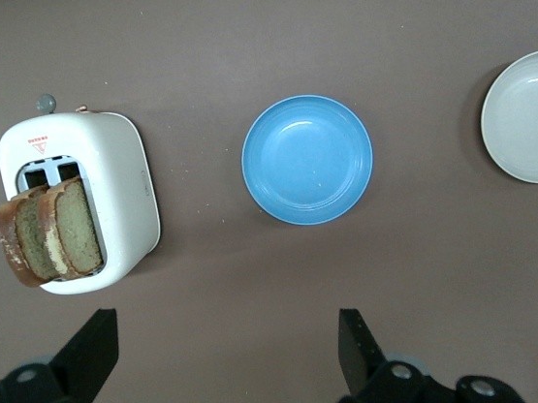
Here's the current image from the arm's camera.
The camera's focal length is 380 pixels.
### Which is the far one, the white toaster at (119, 180) or the blue plate at (306, 158)?
the blue plate

### Judging by the image, how wide do you think the blue plate at (306, 158) is? A rough figure will do.
201 mm

### Tell me how far it is between the white toaster at (119, 180) and the blue plate at (306, 158). A rough figure will do.
280 mm

